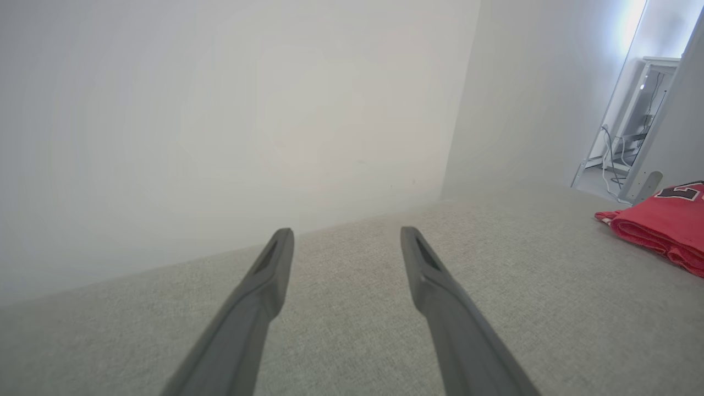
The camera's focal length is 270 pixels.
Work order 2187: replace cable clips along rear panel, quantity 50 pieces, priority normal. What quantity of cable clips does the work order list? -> The work order lists 50 pieces.
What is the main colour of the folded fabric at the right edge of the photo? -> The folded fabric is mainly red.
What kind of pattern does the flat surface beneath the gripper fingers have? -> Fine speckles
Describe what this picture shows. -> Two dark gripper fingers reach over a mostly empty surface bordered by plain walls, with some folded fabric at the right edge and cables in the background.
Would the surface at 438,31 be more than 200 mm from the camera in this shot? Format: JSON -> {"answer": true}
